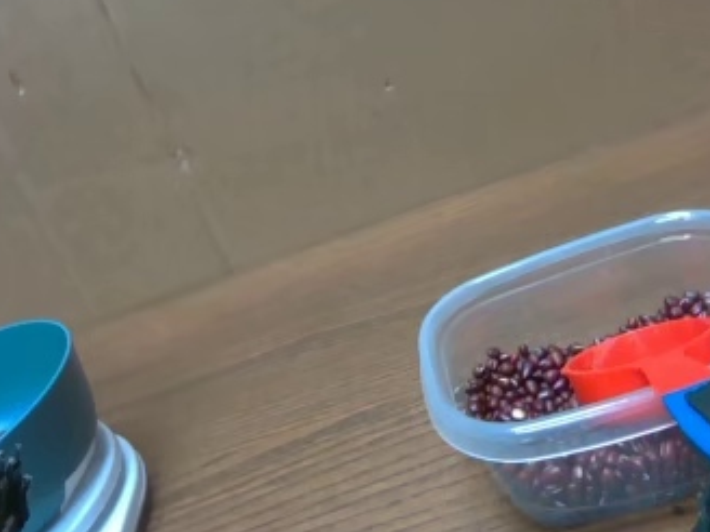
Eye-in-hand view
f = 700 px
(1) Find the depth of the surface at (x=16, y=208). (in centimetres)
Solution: Around 63.0 cm.
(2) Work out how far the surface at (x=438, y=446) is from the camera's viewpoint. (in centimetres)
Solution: I'd say 36.5 cm.
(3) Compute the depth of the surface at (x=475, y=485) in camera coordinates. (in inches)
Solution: The depth is 13.1 in.
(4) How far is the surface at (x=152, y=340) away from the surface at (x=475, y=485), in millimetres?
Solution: Just about 349 mm.
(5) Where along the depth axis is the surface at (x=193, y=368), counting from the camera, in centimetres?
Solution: 52.8 cm from the camera.
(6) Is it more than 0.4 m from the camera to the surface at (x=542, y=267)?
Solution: Nope
